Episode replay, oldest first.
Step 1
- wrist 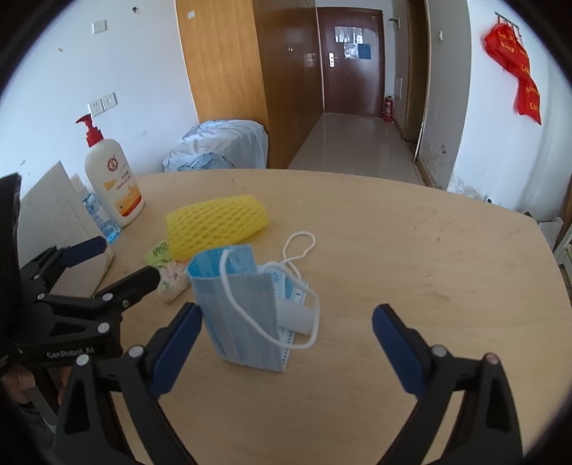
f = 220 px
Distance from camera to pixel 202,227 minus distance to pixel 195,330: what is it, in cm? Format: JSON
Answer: {"value_cm": 10.8}
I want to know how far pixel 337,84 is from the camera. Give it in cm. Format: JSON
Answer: {"value_cm": 281.3}
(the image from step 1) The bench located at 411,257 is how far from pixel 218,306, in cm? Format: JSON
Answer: {"value_cm": 18.8}
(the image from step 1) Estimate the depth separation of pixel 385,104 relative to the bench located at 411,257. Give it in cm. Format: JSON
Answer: {"value_cm": 249.4}
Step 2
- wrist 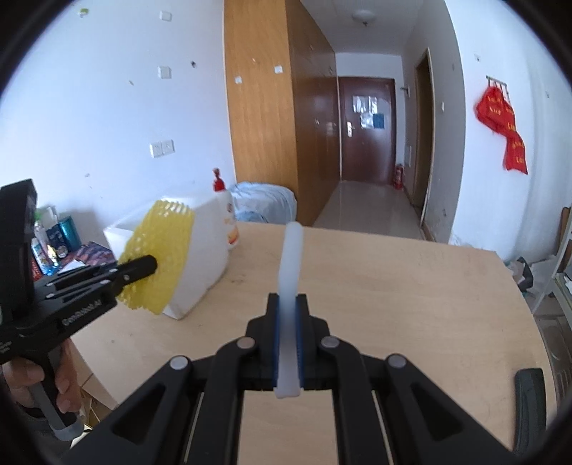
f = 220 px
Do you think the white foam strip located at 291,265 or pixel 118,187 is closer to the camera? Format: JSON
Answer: {"value": "white foam strip located at 291,265"}
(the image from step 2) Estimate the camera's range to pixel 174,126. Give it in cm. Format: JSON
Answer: {"value_cm": 113.1}
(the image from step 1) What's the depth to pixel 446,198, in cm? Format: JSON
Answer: {"value_cm": 25.8}
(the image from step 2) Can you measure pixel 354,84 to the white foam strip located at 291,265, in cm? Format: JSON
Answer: {"value_cm": 416.1}
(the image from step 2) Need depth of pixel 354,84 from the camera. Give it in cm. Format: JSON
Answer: {"value_cm": 296.3}
